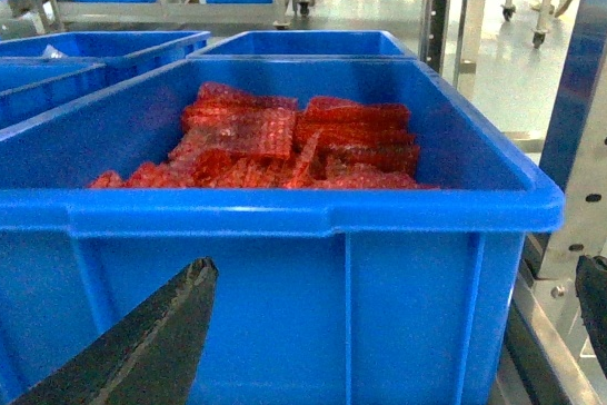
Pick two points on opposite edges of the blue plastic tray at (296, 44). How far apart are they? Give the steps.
True size ≈ 34.0 cm
Opposite edges: (214, 44), (401, 44)
Apparent size = 401 - 214 = 187 px
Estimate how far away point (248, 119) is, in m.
0.551
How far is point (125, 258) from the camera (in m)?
0.217
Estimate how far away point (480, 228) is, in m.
0.208
